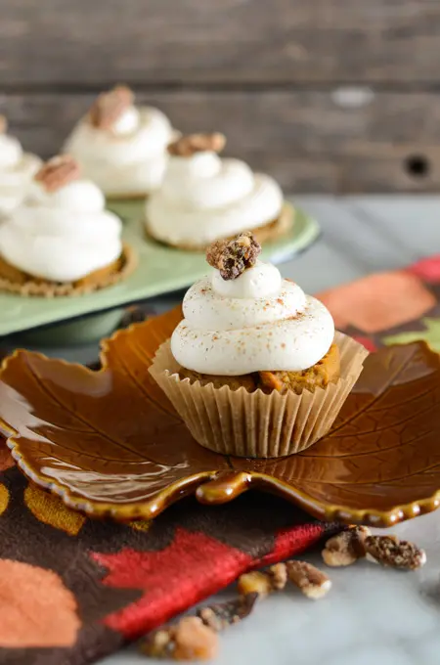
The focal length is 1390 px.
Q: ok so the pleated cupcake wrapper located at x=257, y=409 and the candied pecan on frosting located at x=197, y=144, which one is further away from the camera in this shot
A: The candied pecan on frosting
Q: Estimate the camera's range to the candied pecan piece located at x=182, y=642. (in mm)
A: Around 393 millimeters
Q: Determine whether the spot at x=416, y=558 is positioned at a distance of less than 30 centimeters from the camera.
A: Nope
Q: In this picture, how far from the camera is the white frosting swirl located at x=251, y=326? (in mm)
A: Around 446 millimeters
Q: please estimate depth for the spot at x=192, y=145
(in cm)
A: Around 63.8 centimeters
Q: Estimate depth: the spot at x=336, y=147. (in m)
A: Around 0.877 meters
